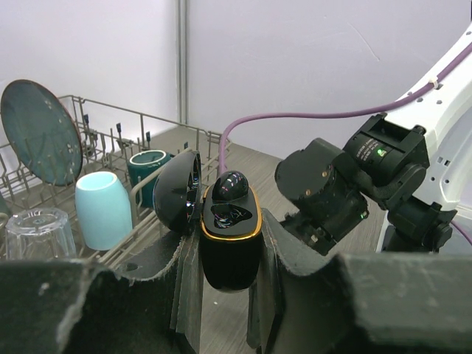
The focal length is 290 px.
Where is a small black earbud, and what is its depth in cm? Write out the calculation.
Position in the image: (231, 186)
Endpoints: (214, 186), (248, 186)
Size in pixels = 248 - 214 = 34 px
Physical size: about 1.5 cm
Distance from the camera = focal length * physical size / size in pixels = 290 * 1.5 / 34 = 12.8 cm
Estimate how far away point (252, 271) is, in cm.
11.4
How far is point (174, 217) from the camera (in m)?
0.097
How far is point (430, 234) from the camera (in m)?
0.437
